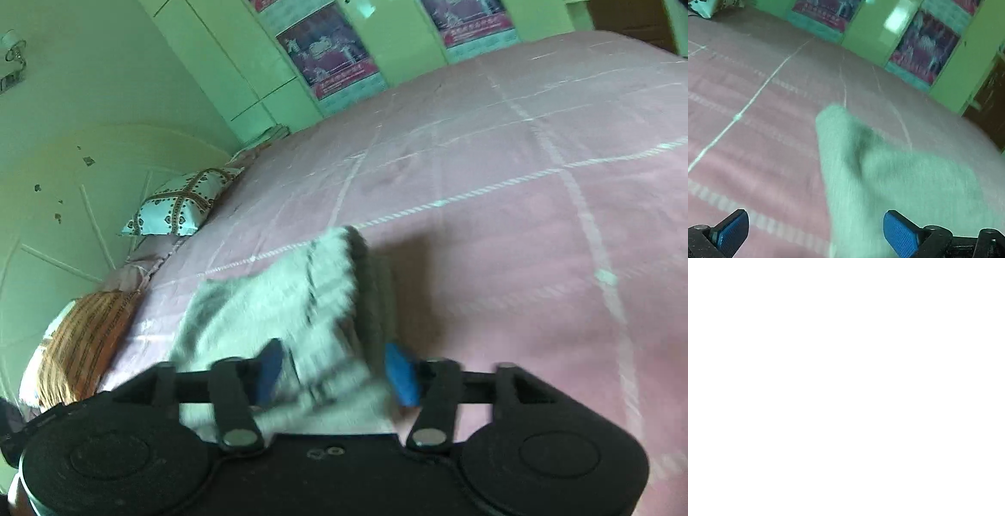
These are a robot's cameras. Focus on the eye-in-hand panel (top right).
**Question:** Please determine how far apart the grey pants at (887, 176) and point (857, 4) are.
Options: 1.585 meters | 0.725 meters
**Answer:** 1.585 meters

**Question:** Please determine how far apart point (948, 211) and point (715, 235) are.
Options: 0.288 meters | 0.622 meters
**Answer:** 0.288 meters

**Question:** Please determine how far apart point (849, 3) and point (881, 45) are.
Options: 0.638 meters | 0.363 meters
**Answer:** 0.363 meters

